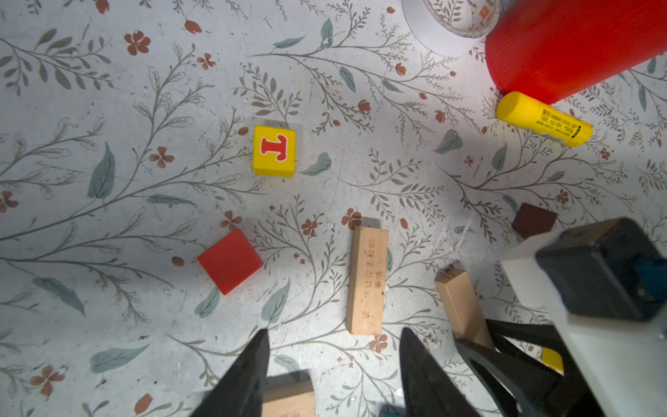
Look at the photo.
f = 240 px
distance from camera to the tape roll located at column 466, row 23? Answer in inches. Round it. About 10 inches from the camera.
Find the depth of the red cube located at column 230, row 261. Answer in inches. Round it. Close to 6 inches.
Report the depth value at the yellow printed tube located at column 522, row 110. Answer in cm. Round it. It's 22 centimeters away.
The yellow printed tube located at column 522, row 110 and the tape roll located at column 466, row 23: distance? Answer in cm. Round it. Around 10 centimeters, point to point.
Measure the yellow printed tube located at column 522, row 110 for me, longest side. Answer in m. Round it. Somewhere around 0.10 meters.
